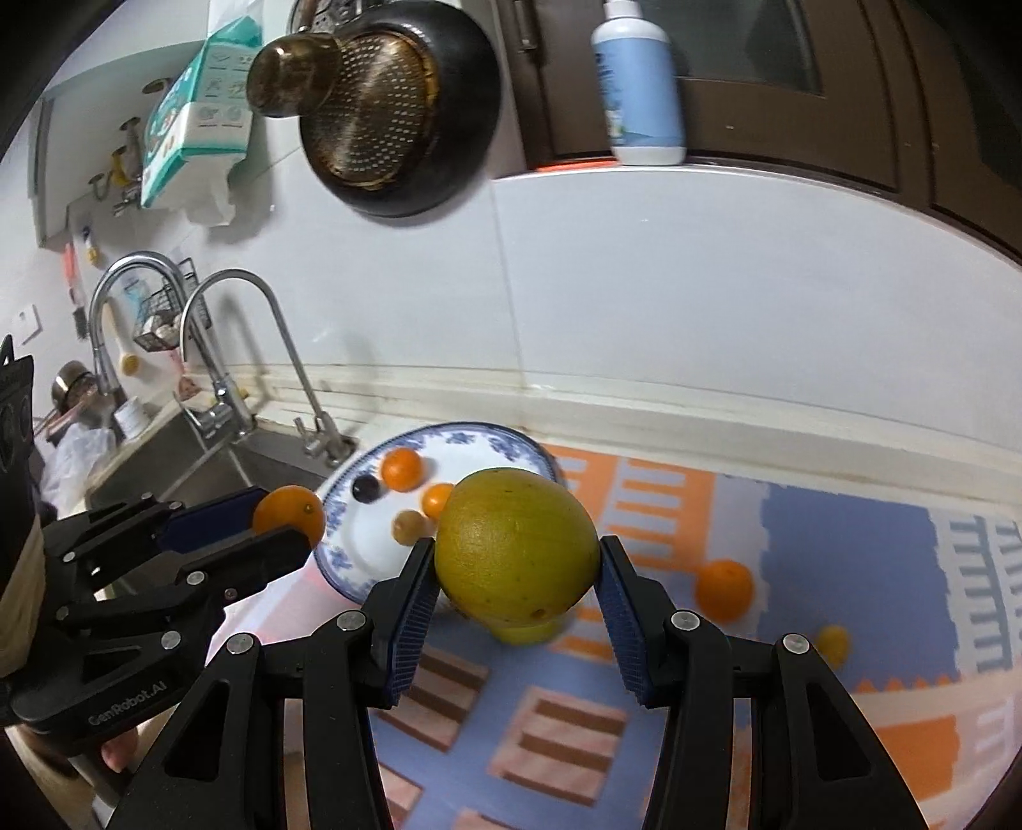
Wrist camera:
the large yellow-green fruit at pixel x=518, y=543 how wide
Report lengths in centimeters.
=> Maybe 4.6 cm.
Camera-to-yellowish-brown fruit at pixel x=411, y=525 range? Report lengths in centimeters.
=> The yellowish-brown fruit at pixel x=411, y=525 sits about 28.8 cm away.
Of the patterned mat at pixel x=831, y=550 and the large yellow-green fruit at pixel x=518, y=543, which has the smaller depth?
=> It looks like the large yellow-green fruit is nearer.
